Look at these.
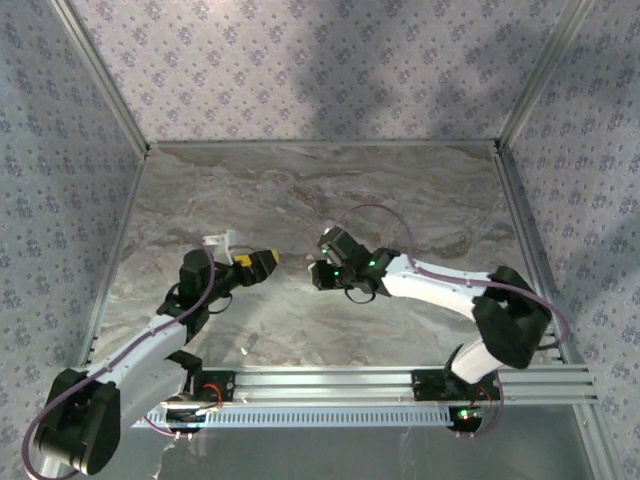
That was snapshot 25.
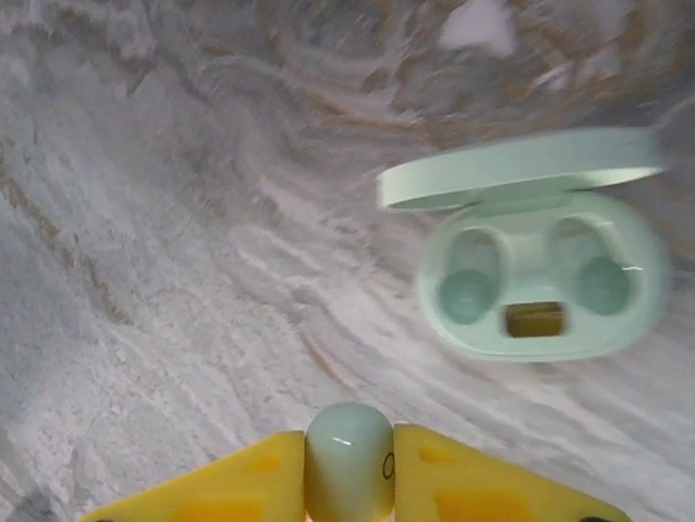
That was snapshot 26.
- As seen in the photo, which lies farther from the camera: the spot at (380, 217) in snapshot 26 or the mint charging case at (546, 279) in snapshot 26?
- the spot at (380, 217) in snapshot 26
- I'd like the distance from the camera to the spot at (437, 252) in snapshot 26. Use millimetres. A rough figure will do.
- 151 millimeters
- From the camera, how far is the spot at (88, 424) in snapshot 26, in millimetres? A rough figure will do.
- 230 millimeters
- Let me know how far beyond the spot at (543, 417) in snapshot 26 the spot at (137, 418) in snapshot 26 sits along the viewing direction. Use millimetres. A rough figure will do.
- 62 millimeters
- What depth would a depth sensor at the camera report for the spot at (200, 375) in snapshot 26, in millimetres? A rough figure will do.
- 206 millimeters
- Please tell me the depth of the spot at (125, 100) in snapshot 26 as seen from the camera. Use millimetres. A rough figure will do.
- 219 millimeters
